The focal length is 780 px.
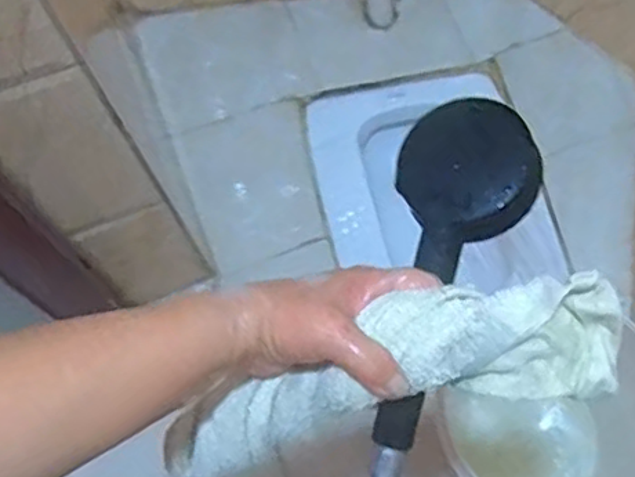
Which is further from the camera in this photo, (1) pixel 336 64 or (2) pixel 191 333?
(1) pixel 336 64

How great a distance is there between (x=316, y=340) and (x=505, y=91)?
3.894 feet

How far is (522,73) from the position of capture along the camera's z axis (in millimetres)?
1472

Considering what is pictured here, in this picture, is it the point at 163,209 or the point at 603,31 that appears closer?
the point at 163,209

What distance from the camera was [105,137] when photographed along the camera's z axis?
3.065 ft

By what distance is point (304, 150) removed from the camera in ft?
4.867

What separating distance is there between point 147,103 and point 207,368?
109.1 cm

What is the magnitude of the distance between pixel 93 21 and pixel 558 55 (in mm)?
846

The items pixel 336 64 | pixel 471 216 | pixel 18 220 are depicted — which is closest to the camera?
pixel 471 216

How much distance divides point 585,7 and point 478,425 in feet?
2.534

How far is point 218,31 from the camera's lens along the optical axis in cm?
156.4

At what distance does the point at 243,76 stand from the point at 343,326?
4.060 ft

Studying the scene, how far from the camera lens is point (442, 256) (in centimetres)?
45.1

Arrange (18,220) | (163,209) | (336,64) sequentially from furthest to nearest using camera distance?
1. (336,64)
2. (163,209)
3. (18,220)

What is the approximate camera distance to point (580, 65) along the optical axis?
1426 millimetres

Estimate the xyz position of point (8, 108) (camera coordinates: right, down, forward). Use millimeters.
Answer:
(-303, -128, 848)

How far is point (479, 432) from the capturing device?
3.921 feet

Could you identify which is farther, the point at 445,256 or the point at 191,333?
the point at 445,256

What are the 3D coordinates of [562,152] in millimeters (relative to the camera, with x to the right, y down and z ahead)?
(459, -162, 1423)

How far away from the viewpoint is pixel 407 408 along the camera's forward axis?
1.499ft

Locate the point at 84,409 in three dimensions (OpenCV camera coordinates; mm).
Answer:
(-108, 81, 385)

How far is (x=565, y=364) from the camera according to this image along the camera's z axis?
382 mm

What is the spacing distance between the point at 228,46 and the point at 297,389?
3.993ft
